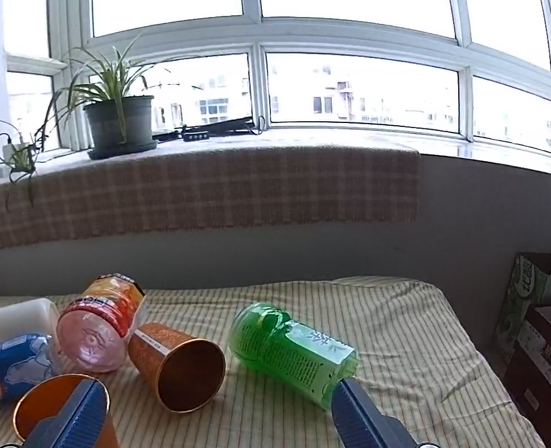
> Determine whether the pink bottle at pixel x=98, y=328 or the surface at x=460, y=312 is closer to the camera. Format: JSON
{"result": "pink bottle at pixel x=98, y=328"}
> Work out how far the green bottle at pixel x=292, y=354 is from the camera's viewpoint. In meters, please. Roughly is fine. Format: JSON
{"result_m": 0.29}
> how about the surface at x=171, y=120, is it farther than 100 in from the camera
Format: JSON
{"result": false}
